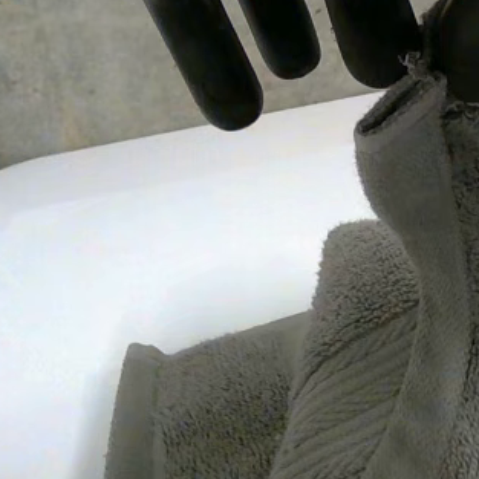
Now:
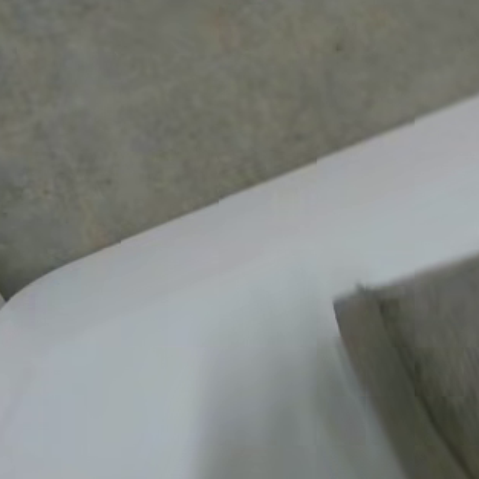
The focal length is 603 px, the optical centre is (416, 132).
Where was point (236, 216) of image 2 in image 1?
[199, 142]
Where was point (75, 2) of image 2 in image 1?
out of view
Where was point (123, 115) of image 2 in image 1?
[116, 35]
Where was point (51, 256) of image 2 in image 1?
[29, 147]
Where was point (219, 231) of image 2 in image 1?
[182, 151]
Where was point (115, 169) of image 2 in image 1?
[101, 81]
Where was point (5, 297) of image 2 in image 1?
out of view
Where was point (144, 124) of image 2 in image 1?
[134, 47]
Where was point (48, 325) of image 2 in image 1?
[19, 199]
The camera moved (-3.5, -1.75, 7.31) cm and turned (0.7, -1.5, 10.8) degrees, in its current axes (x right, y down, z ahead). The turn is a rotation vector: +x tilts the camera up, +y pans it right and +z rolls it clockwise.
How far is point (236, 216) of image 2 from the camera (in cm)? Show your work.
Match in image 1: (199, 142)
Lens distortion: small
Without the rotation = (199, 142) rotated by (-0.7, 1.5, -10.8) degrees = (223, 188)
Parallax in y = 188 - 216 = -28 px
Pixels from centre = 188 - 132 = 56 px
Depth = (focal length * move down - pixels from centre * move ahead) / parallax = (603 * (-1.75) - 56 * 7.31) / (-28) = (-1055.25 - 409.36) / (-28) = -1464.61 / (-28) = 52.3 cm
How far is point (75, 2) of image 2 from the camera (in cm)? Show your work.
Match in image 1: out of view, so can't triangulate
Estimated depth: about 50.1 cm
